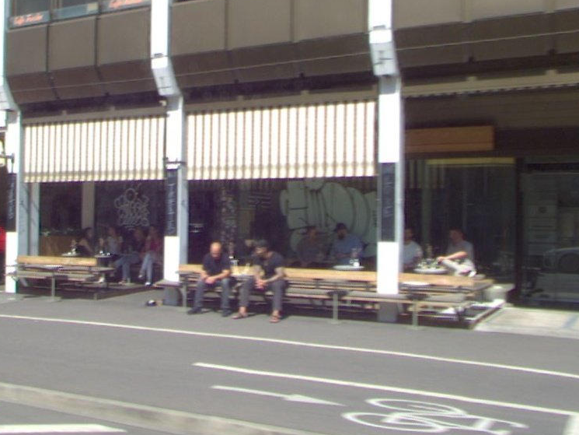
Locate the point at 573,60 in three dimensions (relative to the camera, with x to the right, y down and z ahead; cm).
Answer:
(395, -215, 1152)

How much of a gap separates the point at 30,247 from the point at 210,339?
7313 millimetres

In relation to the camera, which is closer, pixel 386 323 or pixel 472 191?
pixel 386 323

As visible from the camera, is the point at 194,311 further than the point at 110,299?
No

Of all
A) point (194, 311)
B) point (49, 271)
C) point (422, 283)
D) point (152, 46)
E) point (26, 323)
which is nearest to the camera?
point (26, 323)

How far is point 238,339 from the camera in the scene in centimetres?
995

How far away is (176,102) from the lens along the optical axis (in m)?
13.9

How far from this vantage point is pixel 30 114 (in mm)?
15335

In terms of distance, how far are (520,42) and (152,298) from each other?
7414mm

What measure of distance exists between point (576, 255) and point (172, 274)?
1022cm

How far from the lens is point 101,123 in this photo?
48.2ft

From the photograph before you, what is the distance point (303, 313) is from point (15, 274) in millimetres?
6260

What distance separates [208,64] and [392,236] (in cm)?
419

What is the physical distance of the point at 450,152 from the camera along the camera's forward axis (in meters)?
14.6

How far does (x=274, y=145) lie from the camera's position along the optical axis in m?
13.2

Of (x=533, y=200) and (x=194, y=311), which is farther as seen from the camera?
(x=533, y=200)

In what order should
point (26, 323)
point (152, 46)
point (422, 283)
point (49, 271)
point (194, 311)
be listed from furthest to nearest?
point (49, 271) → point (152, 46) → point (194, 311) → point (422, 283) → point (26, 323)

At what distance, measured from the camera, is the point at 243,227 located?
54.3 feet

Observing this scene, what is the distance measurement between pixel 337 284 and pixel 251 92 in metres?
3.76

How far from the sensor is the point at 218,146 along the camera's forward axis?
1364cm

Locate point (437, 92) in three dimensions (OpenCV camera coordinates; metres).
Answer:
(2.21, -1.83, 12.08)

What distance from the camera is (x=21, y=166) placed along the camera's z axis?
15416 millimetres

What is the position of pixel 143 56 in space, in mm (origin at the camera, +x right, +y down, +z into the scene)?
(-2652, -2809, 13562)
